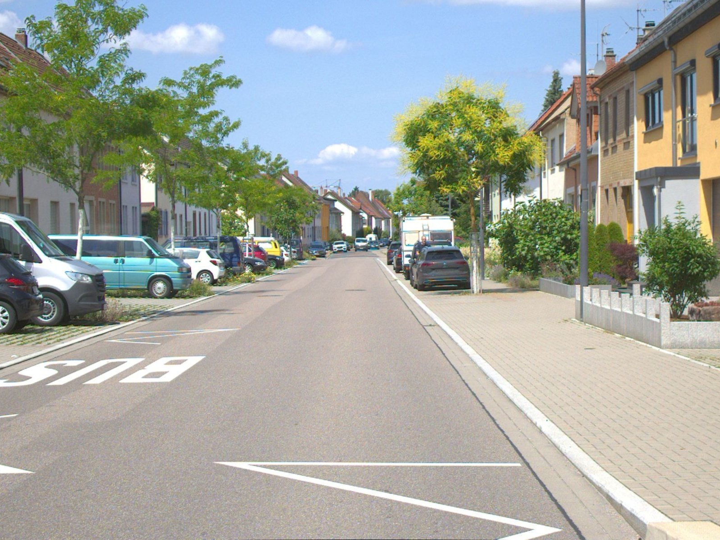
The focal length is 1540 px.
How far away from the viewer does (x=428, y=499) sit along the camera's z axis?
940 centimetres

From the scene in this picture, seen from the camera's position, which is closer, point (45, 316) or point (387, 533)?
point (387, 533)

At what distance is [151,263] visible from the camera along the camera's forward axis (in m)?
46.3

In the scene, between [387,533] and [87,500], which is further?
[87,500]

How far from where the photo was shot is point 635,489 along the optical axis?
31.4 ft

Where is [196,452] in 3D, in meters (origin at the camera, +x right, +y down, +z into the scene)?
(-1.21, 1.34, 11.45)

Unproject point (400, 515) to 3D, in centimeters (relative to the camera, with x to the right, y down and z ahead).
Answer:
(23, 140, 888)

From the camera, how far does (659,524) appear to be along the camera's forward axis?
8.11 metres

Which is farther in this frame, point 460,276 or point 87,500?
point 460,276

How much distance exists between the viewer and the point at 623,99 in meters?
51.3

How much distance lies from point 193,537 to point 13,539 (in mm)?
952

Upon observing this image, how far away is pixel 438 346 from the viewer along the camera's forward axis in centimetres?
2342

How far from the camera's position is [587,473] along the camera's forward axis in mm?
10588

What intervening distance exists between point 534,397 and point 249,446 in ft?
14.6

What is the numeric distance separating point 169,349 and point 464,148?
22.0 metres

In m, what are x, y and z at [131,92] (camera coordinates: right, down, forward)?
(-4.90, -3.78, 33.04)

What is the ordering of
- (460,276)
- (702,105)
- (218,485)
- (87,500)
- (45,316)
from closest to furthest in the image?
(87,500)
(218,485)
(45,316)
(702,105)
(460,276)

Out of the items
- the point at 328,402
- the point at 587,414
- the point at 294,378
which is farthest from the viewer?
the point at 294,378

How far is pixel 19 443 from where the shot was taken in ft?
40.1

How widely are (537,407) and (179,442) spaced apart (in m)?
3.85

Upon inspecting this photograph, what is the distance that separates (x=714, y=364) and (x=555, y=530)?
9.90m

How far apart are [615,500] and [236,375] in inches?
371

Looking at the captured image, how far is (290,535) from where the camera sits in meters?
8.24
